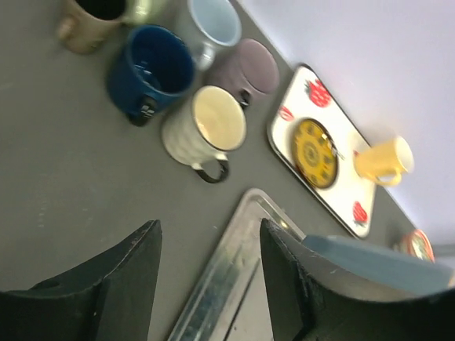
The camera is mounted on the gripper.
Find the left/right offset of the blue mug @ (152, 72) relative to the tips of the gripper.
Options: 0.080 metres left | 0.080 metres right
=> 0.080 metres left
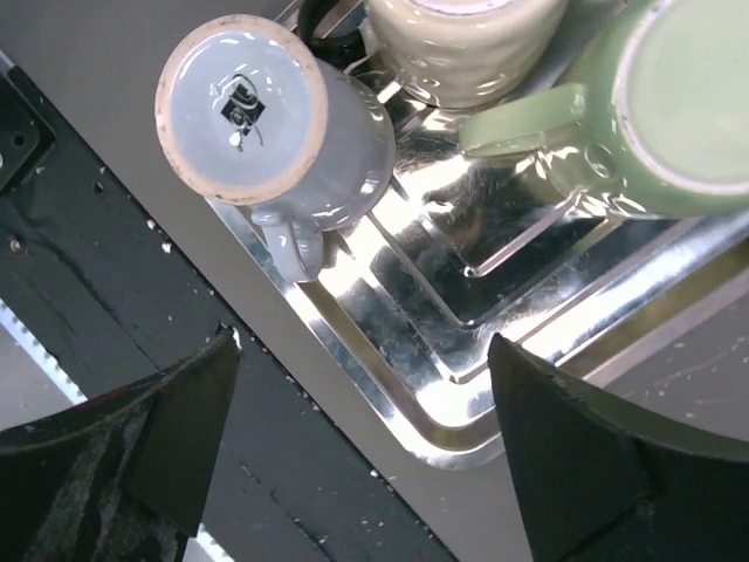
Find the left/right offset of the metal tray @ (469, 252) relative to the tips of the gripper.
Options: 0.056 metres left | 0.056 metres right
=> 0.056 metres right
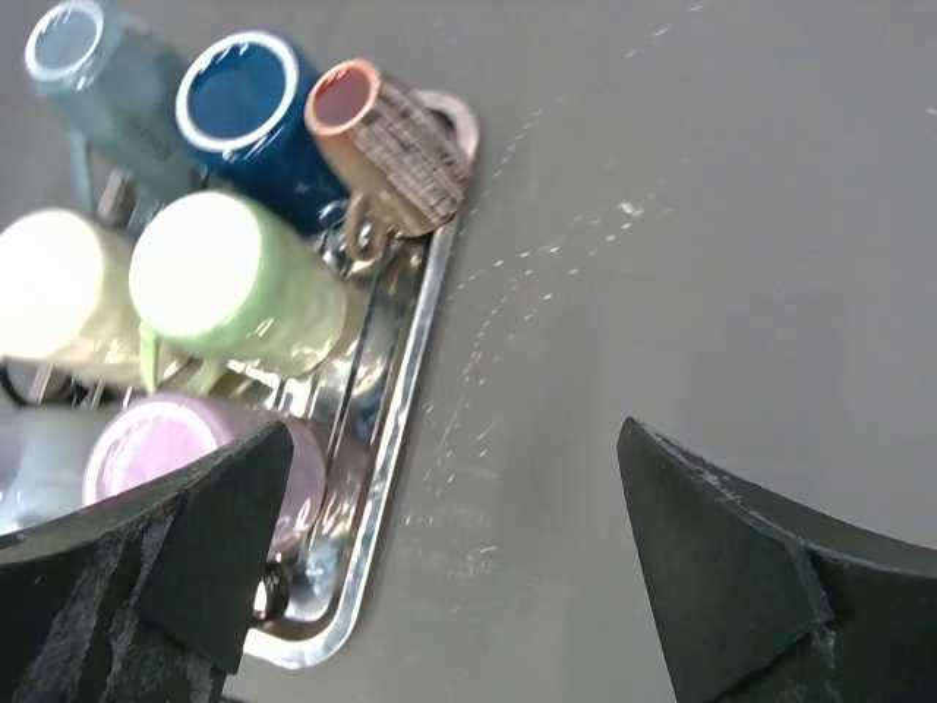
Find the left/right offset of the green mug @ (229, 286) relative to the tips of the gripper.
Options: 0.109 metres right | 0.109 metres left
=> 0.109 metres left
